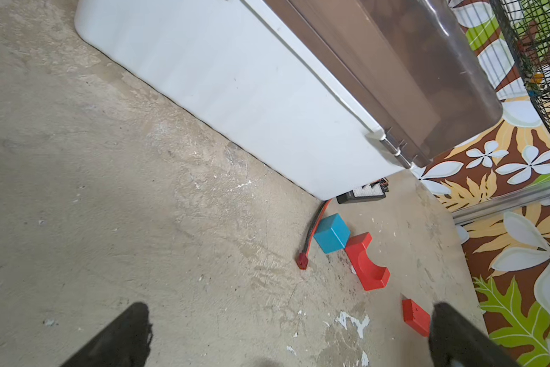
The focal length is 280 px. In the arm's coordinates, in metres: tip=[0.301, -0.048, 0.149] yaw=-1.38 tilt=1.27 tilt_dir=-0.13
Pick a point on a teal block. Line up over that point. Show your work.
Teal block: pixel (332, 233)
Going straight down, the gripper lands at: (121, 358)
Gap right in the picture ≈ 0.184 m
Gap up in the picture ≈ 0.123 m
Picture right, in the arm's axes = (cos(yaw), sin(yaw)) = (cos(-1.38), sin(-1.38)) = (0.190, -0.982)
Picture up, in the arm's axes = (-sin(yaw), cos(yaw)) = (0.982, 0.190)
Move = gap right × picture right + gap up × picture up = 0.184 × (0.190, -0.982) + 0.123 × (0.982, 0.190) = (0.156, -0.157) m
Target = tip + move = (0.301, -0.048) + (0.156, -0.157) = (0.457, -0.205) m
Distance to move = √(0.156² + (-0.157)²) = 0.221 m
Lined up before the move (within 0.02 m)? 0.221 ≥ 0.02, so no
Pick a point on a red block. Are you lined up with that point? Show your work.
Red block: pixel (372, 274)
Going straight down, the gripper lands at: (121, 358)
Gap right in the picture ≈ 0.279 m
Gap up in the picture ≈ 0.103 m
Picture right, in the arm's axes = (cos(yaw), sin(yaw)) = (cos(-1.38), sin(-1.38)) = (0.190, -0.982)
Picture up, in the arm's axes = (-sin(yaw), cos(yaw)) = (0.982, 0.190)
Move = gap right × picture right + gap up × picture up = 0.279 × (0.190, -0.982) + 0.103 × (0.982, 0.190) = (0.154, -0.254) m
Target = tip + move = (0.301, -0.048) + (0.154, -0.254) = (0.455, -0.302) m
Distance to move = √(0.154² + (-0.254)²) = 0.297 m
Lined up (within 0.02 m)? 0.297 ≥ 0.02, so no
